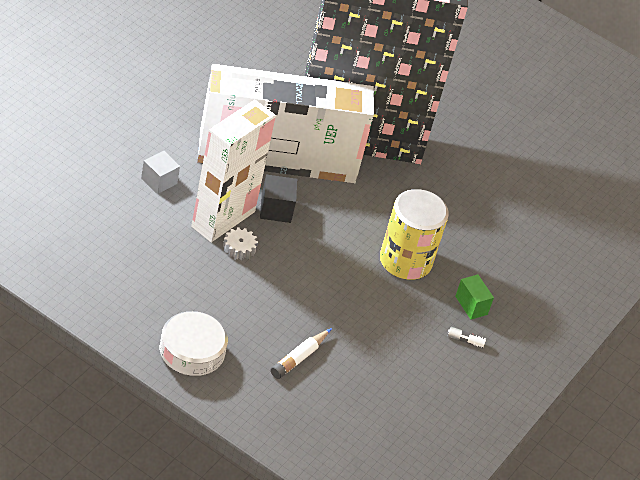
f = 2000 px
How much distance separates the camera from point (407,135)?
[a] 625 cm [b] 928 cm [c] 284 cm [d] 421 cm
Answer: [c]
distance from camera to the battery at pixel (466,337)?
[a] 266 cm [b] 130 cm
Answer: [a]
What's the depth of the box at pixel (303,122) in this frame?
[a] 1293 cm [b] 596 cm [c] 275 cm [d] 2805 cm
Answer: [c]
